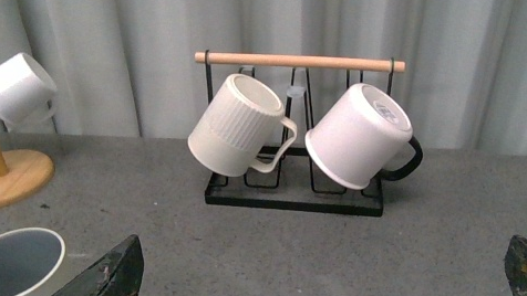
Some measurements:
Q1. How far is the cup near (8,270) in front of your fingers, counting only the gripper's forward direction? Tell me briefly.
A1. About 7.5 inches.

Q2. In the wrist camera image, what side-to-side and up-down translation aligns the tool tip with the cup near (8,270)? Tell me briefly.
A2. Roughly 9.3 inches left and 8.0 inches down.

